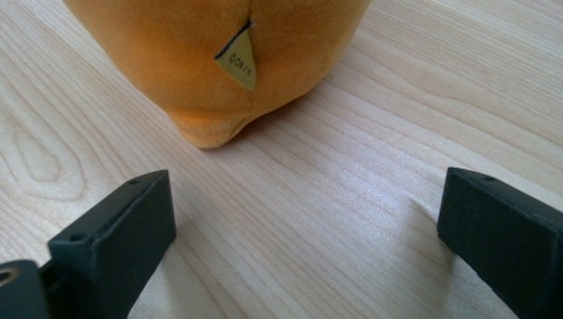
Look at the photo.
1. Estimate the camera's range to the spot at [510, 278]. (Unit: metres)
Roughly 0.064 metres.
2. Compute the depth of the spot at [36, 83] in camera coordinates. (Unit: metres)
Roughly 0.131 metres.
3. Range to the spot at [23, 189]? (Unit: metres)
Roughly 0.107 metres.
